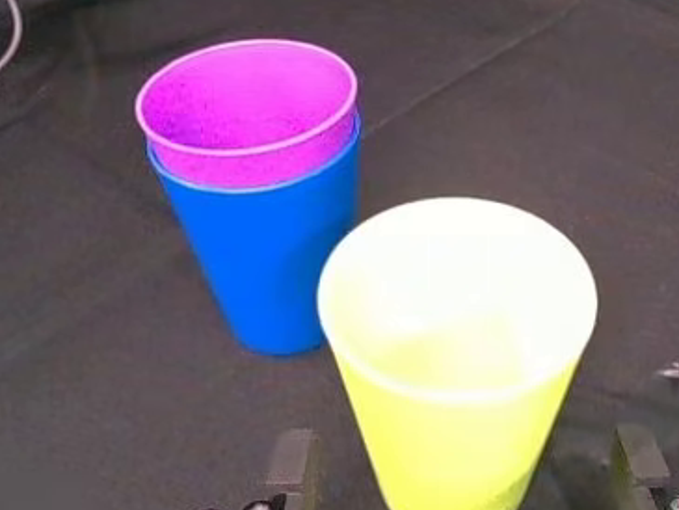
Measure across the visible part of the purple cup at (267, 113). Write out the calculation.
Physical span ≈ 6.2 cm
Endpoints: (136, 113), (356, 113)
Span in pixels = 356 − 136 = 220 px
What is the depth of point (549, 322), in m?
0.18
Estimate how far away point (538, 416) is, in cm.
16.1
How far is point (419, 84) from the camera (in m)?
0.40
